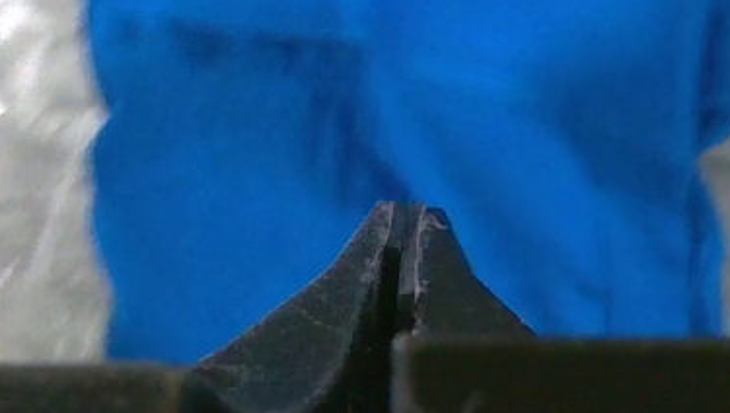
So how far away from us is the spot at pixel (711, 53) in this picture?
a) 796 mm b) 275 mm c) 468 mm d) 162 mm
d
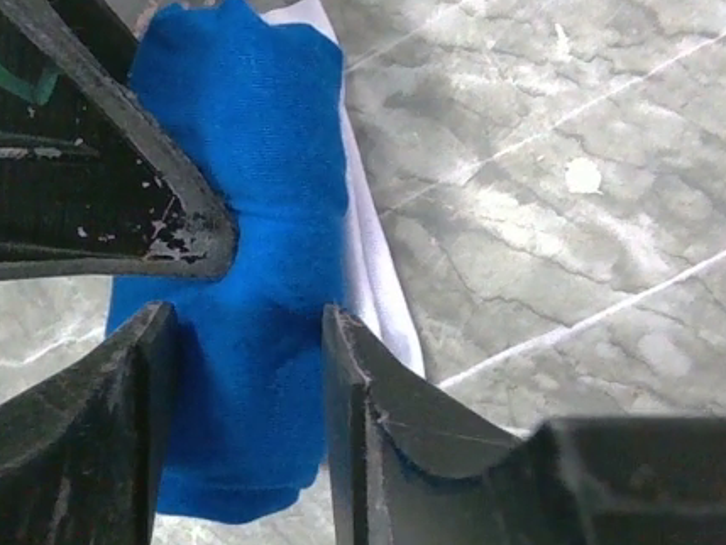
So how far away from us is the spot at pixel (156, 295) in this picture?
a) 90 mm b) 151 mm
b
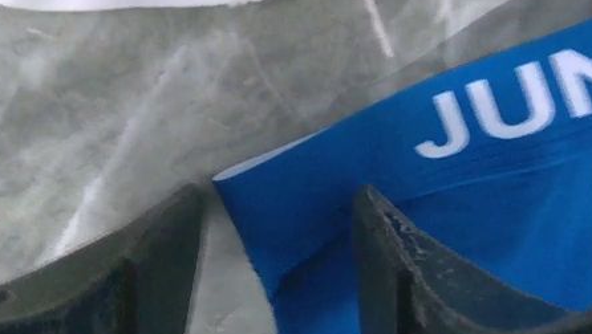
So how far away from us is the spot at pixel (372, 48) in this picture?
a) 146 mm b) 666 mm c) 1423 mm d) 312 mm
a
